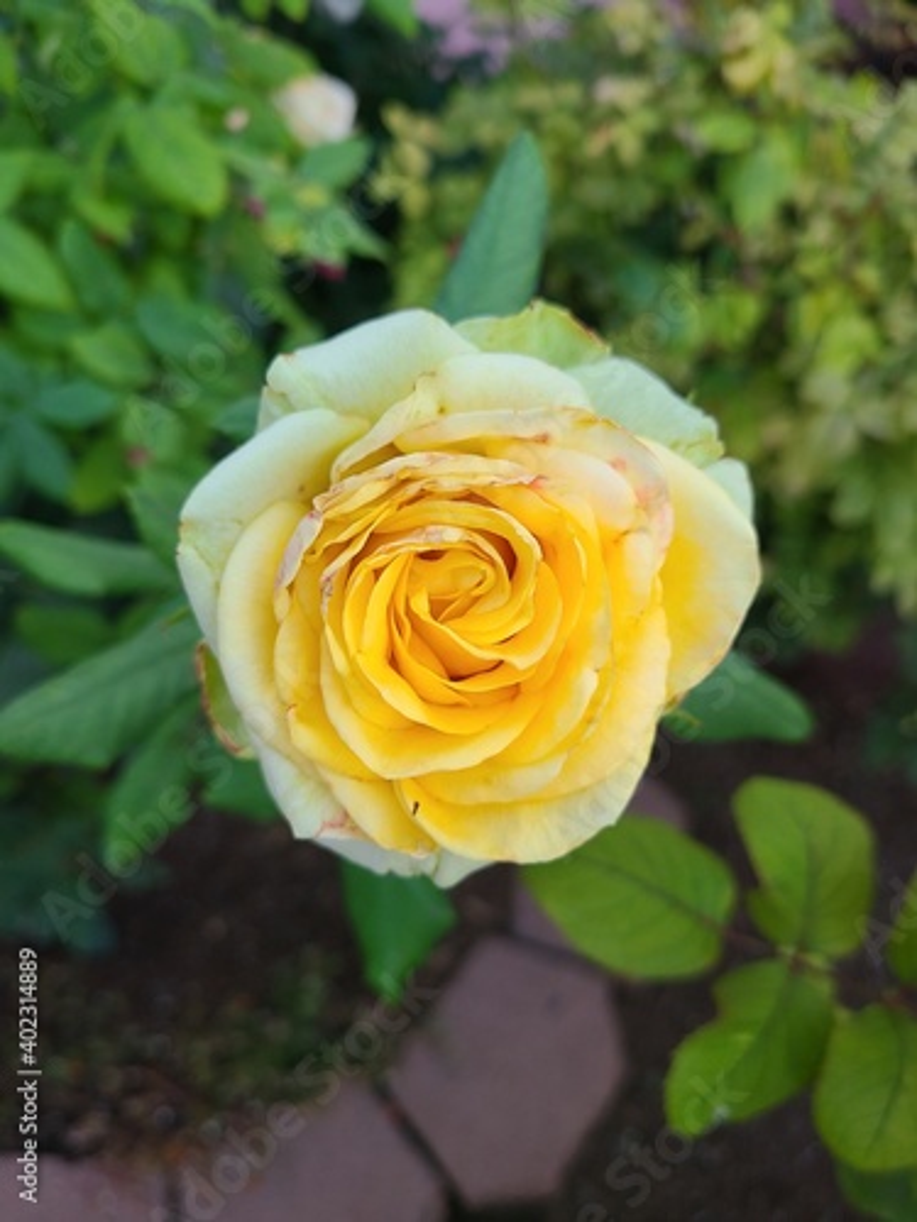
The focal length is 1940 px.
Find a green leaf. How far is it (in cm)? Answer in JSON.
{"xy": [639, 900], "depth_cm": 42.6}
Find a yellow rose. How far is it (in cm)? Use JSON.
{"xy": [463, 582], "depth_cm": 33.7}
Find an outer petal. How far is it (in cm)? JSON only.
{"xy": [703, 570], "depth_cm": 34.7}
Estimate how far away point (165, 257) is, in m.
0.573
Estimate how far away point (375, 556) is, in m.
0.329
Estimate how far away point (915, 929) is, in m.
0.418
